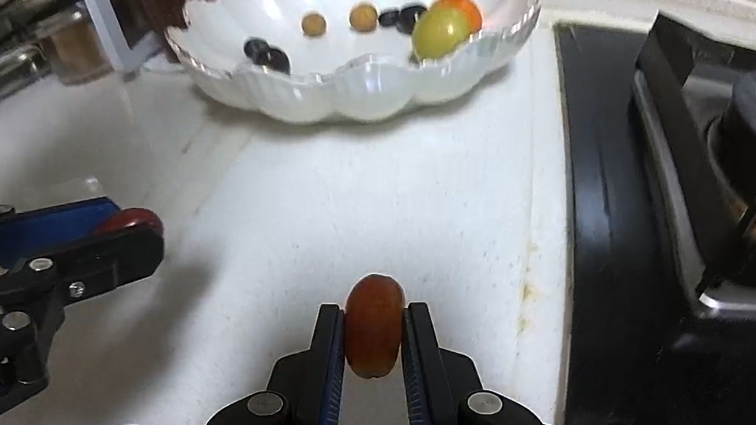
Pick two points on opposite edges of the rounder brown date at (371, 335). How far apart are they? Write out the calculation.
Physical size ≈ 2.9 cm
Endpoints: (367, 379), (378, 275)
Size in pixels = sqrt((378 - 367)^2 + (379 - 275)^2) = 105 px
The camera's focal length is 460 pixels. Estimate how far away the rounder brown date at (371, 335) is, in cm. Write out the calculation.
Depth = focal length * physical size / size in pixels = 460 * 2.9 / 105 = 12.7 cm
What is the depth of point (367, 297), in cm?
12.1
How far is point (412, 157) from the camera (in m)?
0.267
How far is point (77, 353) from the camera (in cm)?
19.3
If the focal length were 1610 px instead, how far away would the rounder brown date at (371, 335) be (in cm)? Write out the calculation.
Depth = focal length * physical size / size in pixels = 1610 * 2.9 / 105 = 44.5 cm
